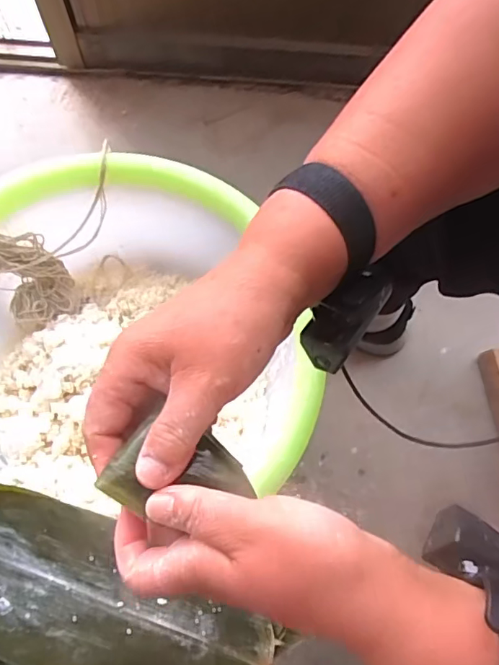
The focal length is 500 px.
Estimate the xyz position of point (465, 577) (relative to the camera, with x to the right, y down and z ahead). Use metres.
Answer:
(0.109, 0.124, 0.237)

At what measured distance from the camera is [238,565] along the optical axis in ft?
0.658

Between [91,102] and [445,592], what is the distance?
3.113 ft

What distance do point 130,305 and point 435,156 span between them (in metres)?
0.359

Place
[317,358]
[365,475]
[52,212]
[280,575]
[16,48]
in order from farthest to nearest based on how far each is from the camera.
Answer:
[16,48], [365,475], [52,212], [317,358], [280,575]

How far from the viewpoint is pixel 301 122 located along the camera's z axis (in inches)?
36.08

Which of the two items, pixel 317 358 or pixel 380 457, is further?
pixel 380 457

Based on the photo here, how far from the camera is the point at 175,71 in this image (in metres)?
0.911

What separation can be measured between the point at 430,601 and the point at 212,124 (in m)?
0.871

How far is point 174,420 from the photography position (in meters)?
0.229

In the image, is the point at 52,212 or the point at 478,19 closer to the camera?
the point at 478,19

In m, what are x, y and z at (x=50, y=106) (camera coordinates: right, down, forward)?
(-0.342, -0.382, 0.919)

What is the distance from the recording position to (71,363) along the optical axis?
0.473 metres

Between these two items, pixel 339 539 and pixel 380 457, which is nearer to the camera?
pixel 339 539

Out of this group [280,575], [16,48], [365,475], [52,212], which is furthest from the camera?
[16,48]

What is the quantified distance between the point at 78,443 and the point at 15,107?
27.56 inches

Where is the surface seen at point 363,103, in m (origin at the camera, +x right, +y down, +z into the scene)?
(0.060, -0.118, 0.279)

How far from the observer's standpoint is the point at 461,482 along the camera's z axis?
0.735 m

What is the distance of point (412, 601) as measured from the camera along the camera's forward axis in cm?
19.5

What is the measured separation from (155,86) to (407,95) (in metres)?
0.758

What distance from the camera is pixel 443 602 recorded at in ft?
0.653

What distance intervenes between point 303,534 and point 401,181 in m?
0.182

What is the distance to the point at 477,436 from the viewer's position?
0.763m
